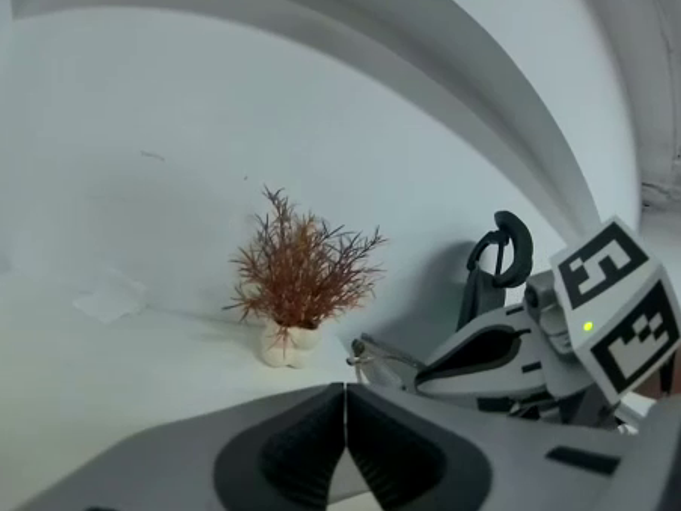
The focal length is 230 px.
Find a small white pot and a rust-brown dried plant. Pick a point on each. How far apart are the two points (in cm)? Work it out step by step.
Small white pot: pixel (291, 345), depth ≈ 34.6 cm
Rust-brown dried plant: pixel (308, 272), depth ≈ 33.2 cm
Gap in the image plane ≈ 12.1 cm
Depth gap = 34.6 − 33.2 = 1.4 cm
Total distance = √(gap in the image plane² + depth gap²) = √(12.1² + 1.4²) = 12.2 cm
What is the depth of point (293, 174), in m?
0.392
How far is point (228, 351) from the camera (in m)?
0.342
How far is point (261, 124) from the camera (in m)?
0.344
